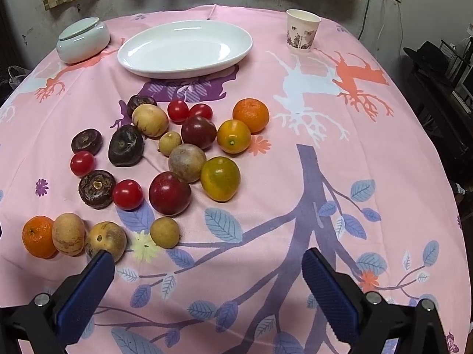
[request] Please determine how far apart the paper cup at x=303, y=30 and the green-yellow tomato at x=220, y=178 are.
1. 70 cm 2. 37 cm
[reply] 2. 37 cm
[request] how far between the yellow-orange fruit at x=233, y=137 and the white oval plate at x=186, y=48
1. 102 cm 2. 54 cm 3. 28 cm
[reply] 3. 28 cm
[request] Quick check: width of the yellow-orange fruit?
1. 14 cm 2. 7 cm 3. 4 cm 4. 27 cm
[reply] 3. 4 cm
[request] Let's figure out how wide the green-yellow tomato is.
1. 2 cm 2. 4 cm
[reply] 2. 4 cm
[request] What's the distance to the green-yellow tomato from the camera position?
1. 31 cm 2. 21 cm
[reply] 2. 21 cm
